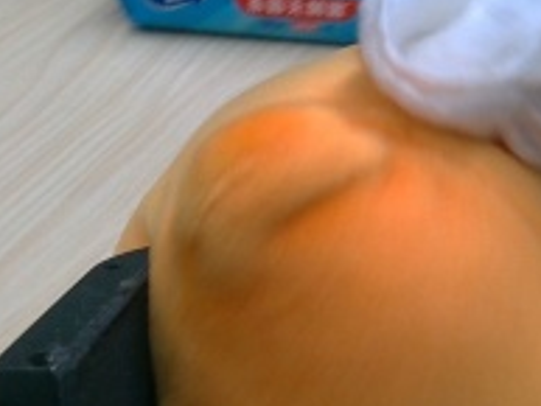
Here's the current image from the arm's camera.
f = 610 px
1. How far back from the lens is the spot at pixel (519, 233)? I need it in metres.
0.074 m.
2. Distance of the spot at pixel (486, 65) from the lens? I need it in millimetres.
81 mm.
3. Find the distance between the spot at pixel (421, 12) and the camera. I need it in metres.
0.083 m.
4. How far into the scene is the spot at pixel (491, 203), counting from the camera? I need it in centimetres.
7.4 cm.
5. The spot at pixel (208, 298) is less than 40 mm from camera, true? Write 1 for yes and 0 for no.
0
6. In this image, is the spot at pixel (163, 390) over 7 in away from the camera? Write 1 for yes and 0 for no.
0
